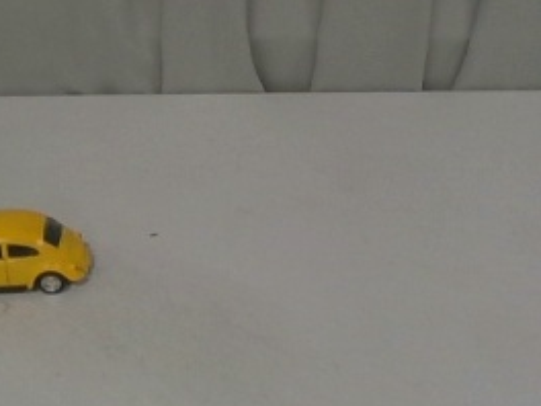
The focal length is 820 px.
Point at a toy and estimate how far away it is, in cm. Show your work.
Pixel: (9, 251)
Edges: (0, 209), (5, 289)
Apparent size = √((5 - 0)² + (289 - 209)²) = 80 px
Physical size ≈ 4.7 cm
Depth = focal length · physical size / apparent size = 820 · 4.7 / 80 = 48.2 cm
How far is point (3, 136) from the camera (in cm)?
65.4
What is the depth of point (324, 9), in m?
0.637
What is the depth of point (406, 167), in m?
0.615
